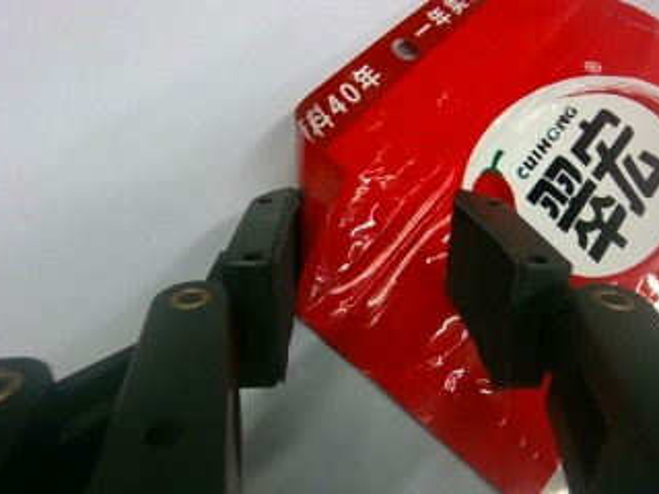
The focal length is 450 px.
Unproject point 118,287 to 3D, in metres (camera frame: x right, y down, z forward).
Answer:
(-0.047, 0.009, 0.102)

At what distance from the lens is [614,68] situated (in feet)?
0.429

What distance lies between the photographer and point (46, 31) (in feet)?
0.413

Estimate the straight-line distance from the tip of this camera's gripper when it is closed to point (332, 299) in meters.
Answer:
0.019

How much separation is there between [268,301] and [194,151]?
59mm

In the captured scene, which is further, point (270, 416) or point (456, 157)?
point (456, 157)

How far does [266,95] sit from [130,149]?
0.039 metres

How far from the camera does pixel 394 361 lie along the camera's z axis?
99 mm

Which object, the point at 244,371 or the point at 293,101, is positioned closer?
the point at 244,371

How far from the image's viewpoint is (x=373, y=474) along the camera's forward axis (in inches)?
3.64

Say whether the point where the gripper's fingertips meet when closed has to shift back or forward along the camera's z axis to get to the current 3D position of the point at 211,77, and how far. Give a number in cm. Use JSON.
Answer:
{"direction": "forward", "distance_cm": 1.8}

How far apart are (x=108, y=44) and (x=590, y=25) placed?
145 millimetres

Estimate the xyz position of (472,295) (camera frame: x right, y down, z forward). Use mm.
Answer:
(28, 10, 87)

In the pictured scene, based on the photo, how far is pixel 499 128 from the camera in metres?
0.122

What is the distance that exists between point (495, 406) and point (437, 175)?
2.27 inches

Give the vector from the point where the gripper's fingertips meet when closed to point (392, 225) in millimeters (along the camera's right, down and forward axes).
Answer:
(7, -1, 3)

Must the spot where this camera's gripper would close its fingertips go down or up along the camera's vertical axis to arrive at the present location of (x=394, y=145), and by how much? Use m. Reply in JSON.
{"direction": "up", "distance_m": 0.023}

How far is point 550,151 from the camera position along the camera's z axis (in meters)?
0.120

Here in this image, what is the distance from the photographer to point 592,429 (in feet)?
0.203

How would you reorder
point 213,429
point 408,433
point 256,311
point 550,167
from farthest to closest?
point 550,167
point 408,433
point 256,311
point 213,429

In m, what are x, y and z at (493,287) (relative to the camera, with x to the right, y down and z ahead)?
(0.030, 0.007, 0.080)

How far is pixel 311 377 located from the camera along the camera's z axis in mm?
99

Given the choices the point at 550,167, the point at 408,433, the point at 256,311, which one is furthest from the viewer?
the point at 550,167

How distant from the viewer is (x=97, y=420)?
0.203ft

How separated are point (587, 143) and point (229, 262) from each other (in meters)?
0.105

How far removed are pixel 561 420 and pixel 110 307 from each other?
0.303 ft

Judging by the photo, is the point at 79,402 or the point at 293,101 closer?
the point at 79,402
